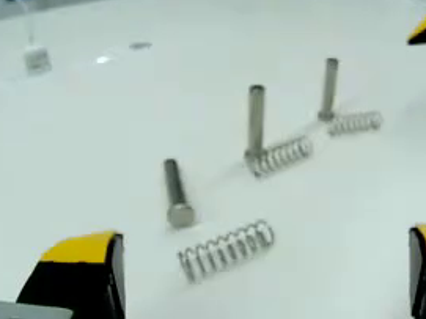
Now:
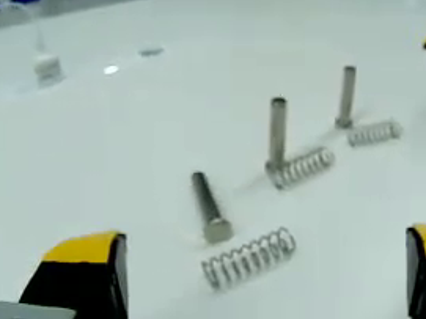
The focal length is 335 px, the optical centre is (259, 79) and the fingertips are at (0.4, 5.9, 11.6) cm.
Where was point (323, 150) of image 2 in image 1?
[302, 139]
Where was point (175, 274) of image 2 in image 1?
[154, 267]
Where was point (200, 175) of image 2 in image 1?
[173, 162]
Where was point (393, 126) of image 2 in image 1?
[373, 117]
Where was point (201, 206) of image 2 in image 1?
[171, 192]
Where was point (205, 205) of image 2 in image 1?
[174, 191]
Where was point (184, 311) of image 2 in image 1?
[163, 303]
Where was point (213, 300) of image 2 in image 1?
[189, 292]
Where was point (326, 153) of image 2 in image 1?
[305, 142]
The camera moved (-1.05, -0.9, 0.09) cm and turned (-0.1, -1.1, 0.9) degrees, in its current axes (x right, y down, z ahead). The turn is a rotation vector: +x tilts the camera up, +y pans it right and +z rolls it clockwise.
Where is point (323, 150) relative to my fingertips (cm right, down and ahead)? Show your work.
Match in image 1: (302, 139)
Lens distortion: small
Corrected for the turn = (302, 139) rotated by (0.1, 1.1, -0.9) degrees = (309, 138)
Parallax in x = 309 - 323 = -14 px
Pixels from centre = 309 - 259 = 50 px
Depth = (focal length * move right - pixels from centre * move ahead) / parallax = (335 * (-1.05) - 50 * 0.09) / (-14) = (-351.75 - 4.5) / (-14) = -356.25 / (-14) = 25.4 cm
Right of the camera ≈ 4.9 cm
Down from the camera ≈ 5.6 cm
Offset = (right, down, depth) - fingertips = (4.9, 5.6, 25.4) - (0.4, 5.9, 11.6) = (4.5, -0.3, 13.8) cm
Would the fingertips close on that exact spot? no
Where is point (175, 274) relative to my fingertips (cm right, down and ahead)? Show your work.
Match in image 1: (154, 267)
Lens distortion: too large to triangulate
Estimated depth ≈ 15.7 cm
Right of the camera ≈ -4.6 cm
Down from the camera ≈ 10.7 cm
Offset = (right, down, depth) - fingertips = (-4.6, 10.7, 15.7) - (0.4, 5.9, 11.6) = (-5.0, 4.8, 4.1) cm
Would the fingertips close on that exact spot? no
